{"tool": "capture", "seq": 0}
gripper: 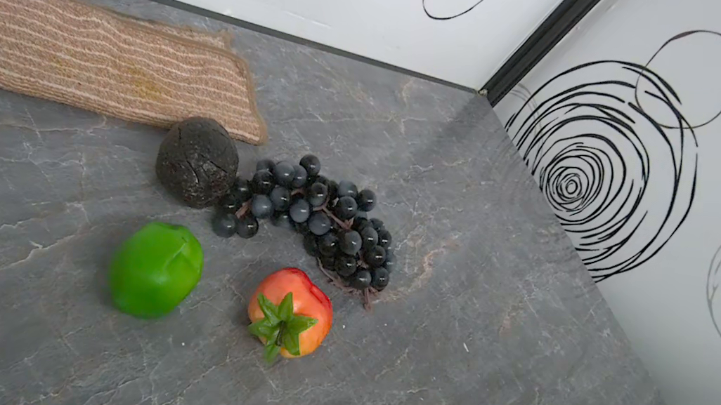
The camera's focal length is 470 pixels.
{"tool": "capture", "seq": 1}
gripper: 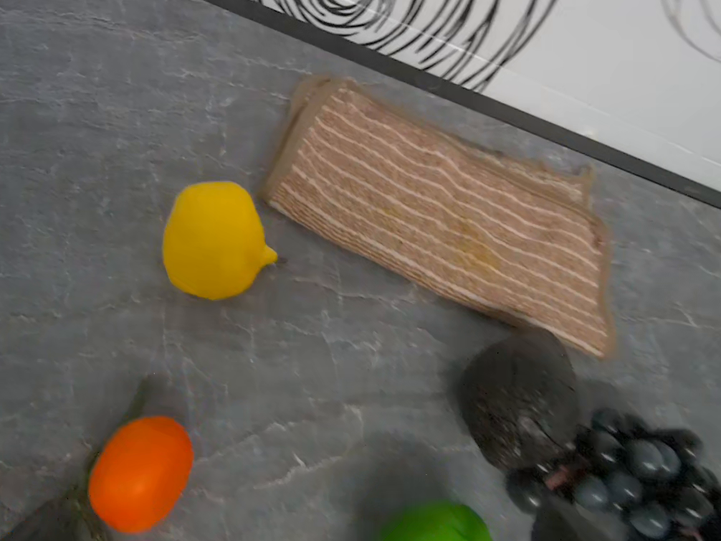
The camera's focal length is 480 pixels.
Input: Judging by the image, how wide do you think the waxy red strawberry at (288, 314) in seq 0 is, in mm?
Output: 54 mm
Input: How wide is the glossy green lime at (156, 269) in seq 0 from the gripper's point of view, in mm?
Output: Close to 62 mm.
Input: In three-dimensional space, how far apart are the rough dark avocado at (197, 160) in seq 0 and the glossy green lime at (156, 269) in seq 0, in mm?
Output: It comes to 88 mm.
